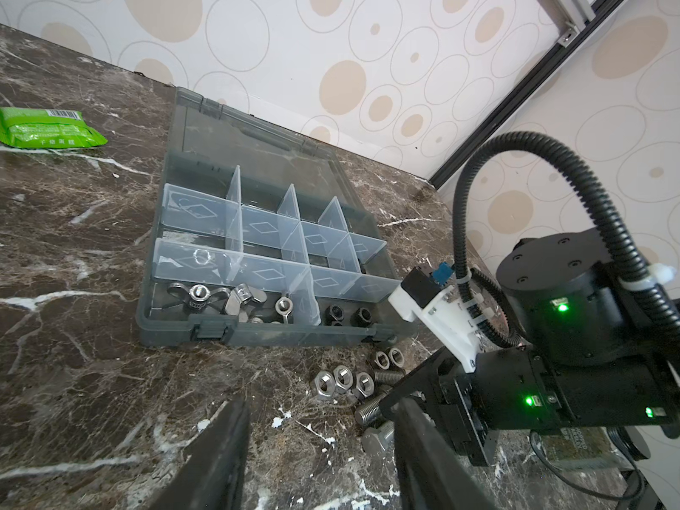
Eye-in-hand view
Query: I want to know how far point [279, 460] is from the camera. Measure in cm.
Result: 24.1 cm
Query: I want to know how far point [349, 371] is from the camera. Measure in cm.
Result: 31.8 cm
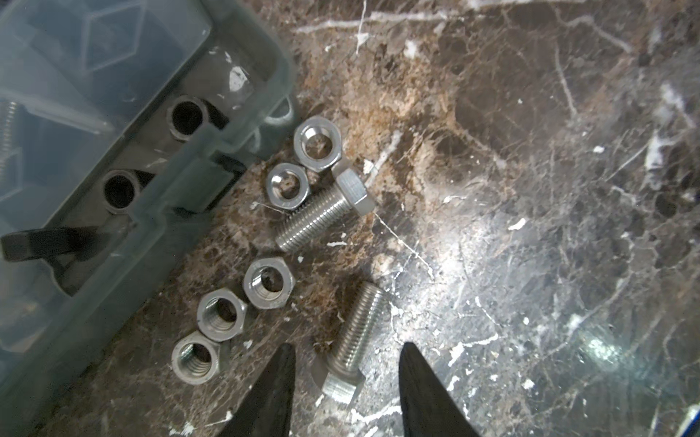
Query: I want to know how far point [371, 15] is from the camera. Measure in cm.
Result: 12.9 cm
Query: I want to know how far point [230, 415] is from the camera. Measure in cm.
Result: 13.5 cm
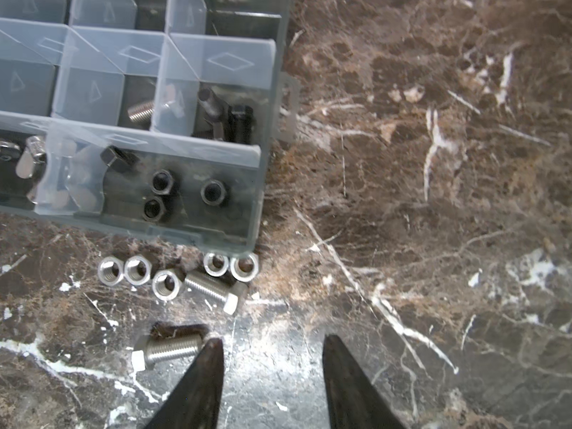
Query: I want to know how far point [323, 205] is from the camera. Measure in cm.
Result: 20.5 cm
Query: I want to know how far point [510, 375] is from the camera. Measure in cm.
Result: 19.3 cm
